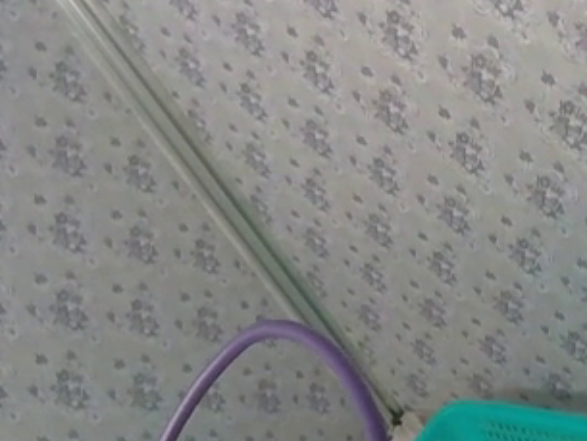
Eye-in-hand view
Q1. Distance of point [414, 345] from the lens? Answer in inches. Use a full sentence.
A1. In camera coordinates, point [414, 345] has a depth of 38.5 in.

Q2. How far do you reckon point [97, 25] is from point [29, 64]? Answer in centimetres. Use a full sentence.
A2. The segment joining point [97, 25] and point [29, 64] has a length of 9.0 cm.

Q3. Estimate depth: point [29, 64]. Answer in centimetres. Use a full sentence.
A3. Looking through the camera, point [29, 64] is about 88.7 cm away.

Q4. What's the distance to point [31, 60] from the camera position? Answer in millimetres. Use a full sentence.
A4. The estimated depth of point [31, 60] from the camera is 887 mm.

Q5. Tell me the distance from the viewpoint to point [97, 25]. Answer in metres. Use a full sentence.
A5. From the lens, point [97, 25] is about 0.920 m away.

